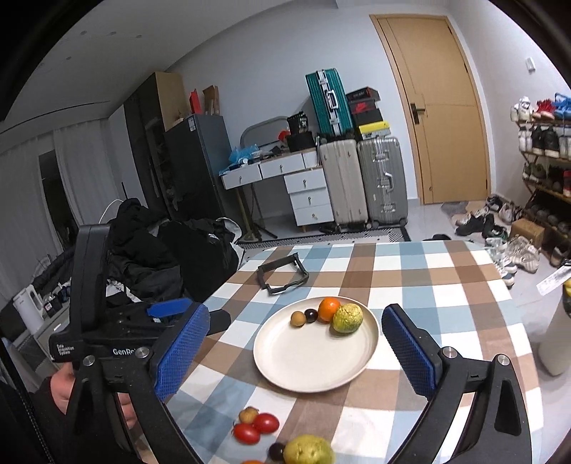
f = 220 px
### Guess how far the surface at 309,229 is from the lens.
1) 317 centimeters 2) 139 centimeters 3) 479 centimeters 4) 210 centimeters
4) 210 centimeters

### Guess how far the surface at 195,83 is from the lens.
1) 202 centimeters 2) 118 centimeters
1) 202 centimeters

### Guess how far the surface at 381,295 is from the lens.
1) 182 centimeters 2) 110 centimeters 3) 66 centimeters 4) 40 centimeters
4) 40 centimeters

